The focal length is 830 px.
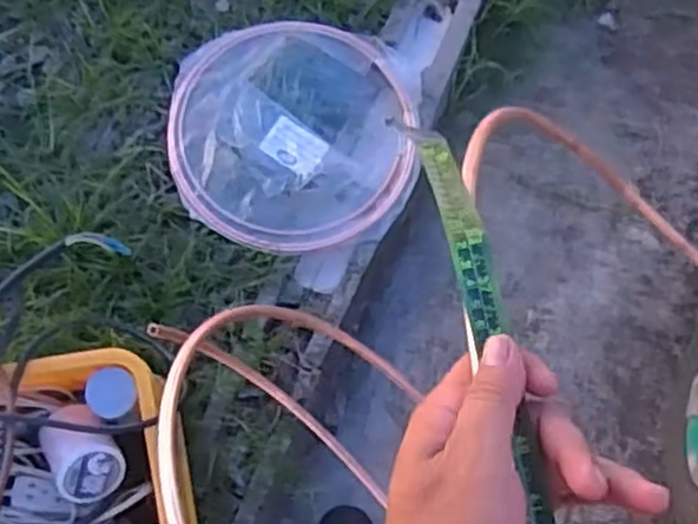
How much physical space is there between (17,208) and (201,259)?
290 millimetres

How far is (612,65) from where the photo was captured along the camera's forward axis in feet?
4.856

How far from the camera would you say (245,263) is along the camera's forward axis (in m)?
1.298

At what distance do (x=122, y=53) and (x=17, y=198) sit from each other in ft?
0.977

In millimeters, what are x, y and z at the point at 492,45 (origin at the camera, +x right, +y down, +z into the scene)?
(242, -364, 1421)

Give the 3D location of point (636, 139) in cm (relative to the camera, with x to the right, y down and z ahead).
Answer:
(48.8, -20.7, 142.5)

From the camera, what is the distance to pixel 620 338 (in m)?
1.313

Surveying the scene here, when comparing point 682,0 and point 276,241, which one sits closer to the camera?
point 276,241

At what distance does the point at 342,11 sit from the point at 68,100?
482 mm

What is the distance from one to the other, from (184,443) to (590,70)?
934 mm

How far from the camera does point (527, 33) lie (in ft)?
4.749

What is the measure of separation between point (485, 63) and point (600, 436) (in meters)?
0.635

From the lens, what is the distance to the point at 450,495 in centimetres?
33.2

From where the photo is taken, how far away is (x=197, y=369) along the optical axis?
1.223 meters

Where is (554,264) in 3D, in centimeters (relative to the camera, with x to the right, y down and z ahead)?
(33.7, 0.5, 136.7)

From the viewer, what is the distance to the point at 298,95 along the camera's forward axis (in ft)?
4.508

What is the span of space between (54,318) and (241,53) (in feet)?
1.732

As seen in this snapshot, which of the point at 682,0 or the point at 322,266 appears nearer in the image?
the point at 322,266

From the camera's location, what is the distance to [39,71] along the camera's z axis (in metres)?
1.390

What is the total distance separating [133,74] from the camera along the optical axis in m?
1.384
